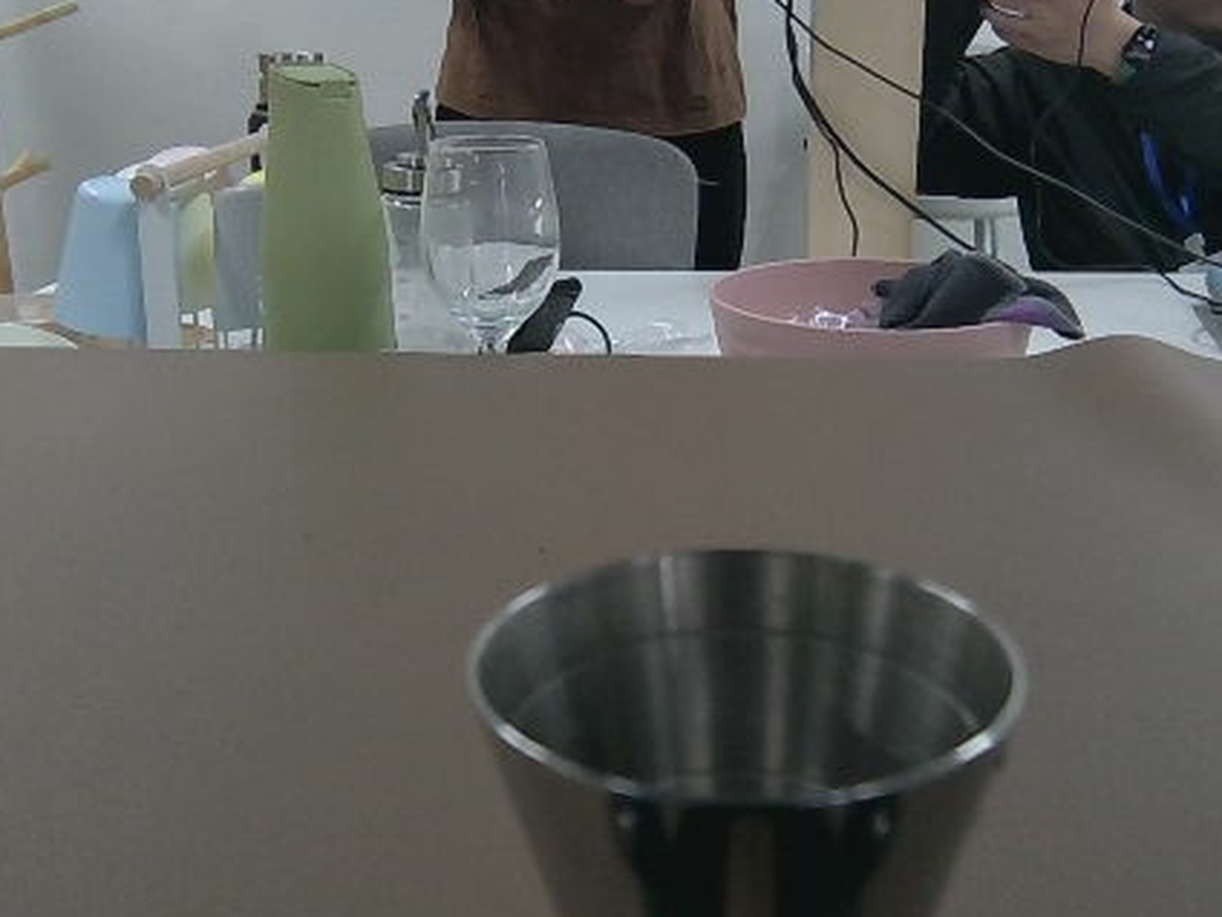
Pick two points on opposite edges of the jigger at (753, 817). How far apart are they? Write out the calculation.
True size ≈ 4.3 cm
Edge pixels: (520, 817), (969, 817)
Apparent size = 969 - 520 = 449 px
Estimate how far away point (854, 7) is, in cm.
117.1
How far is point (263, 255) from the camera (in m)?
0.712
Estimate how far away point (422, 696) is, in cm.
34.5
